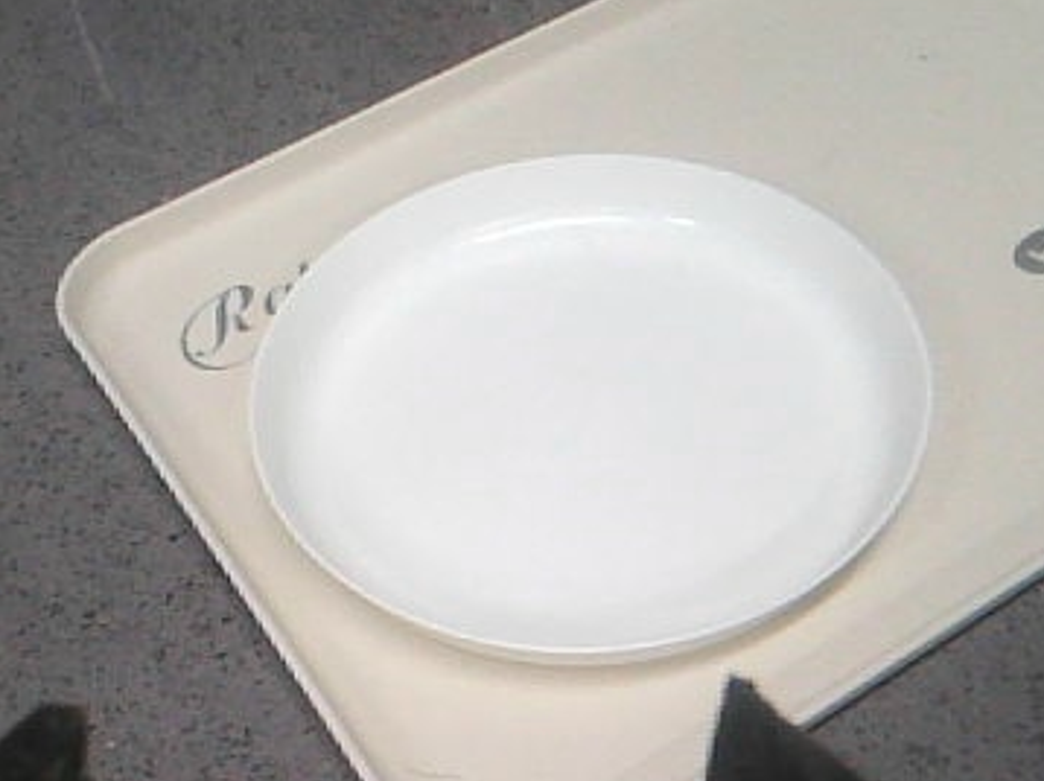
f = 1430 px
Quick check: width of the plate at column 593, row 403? About 181 mm.
